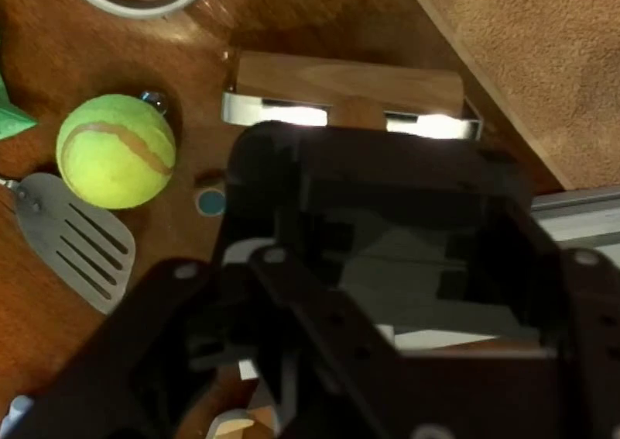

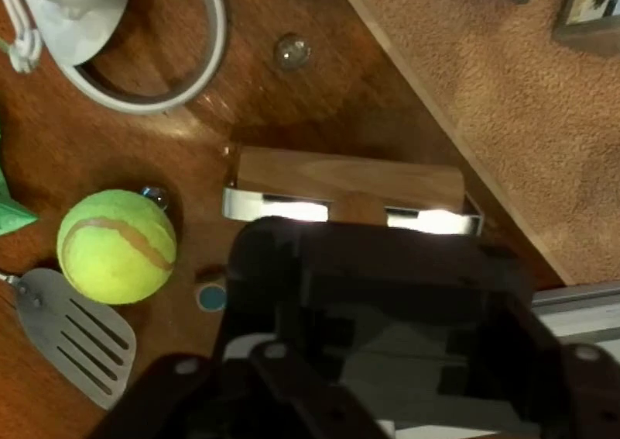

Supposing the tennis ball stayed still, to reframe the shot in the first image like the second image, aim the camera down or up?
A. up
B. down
A.
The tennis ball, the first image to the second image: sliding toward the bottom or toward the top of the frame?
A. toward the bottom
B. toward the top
A.
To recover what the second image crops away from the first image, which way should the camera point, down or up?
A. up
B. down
B.
